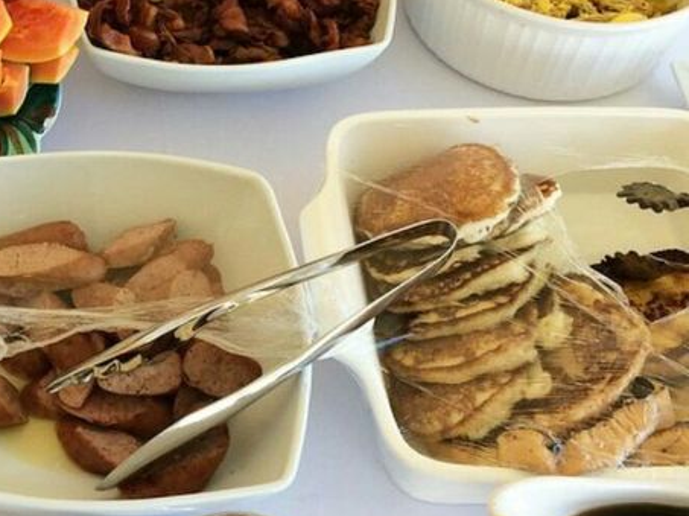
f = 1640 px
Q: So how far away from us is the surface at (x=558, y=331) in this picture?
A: About 90.7 centimetres.
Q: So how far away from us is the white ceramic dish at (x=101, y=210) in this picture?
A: About 99.7 centimetres.
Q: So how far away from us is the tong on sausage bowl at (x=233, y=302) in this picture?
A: About 88.2 centimetres.
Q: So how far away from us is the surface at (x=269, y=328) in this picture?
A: About 90.2 centimetres.
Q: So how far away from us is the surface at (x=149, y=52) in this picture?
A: About 106.8 centimetres.
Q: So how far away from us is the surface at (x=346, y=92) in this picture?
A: About 113.0 centimetres.
